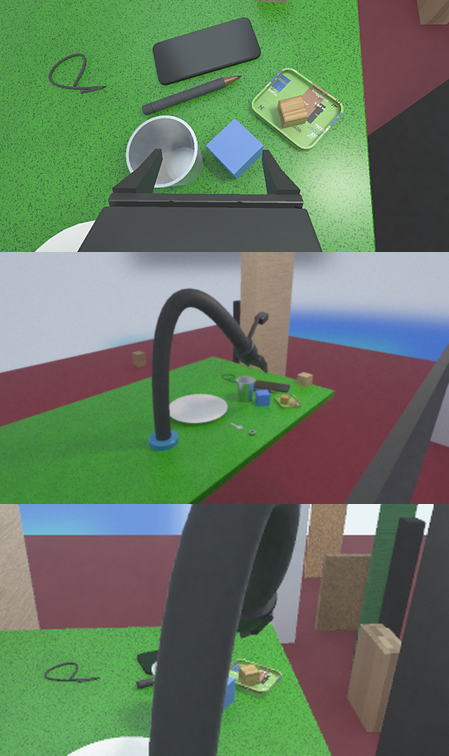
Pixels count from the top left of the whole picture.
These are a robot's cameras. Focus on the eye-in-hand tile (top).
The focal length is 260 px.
The block near (236, 148) is located 11.1 cm from the end effector's fingertips.
Depth aside, aligning with the phone needs a move of 2.1 cm to the left and 2.7 cm up.
Distance from the claw tips to the cup is estimated at 16.5 cm.
The straight-line distance between the gripper tips and the tray is 21.5 cm.
The horizontal offset in the image from the tool tip to the marker is 4.4 cm to the left.
The forward distance from the fingertips along the gripper's pointing direction to the marker is 18.6 cm.
The distance between the lens and the phone is 39.1 cm.
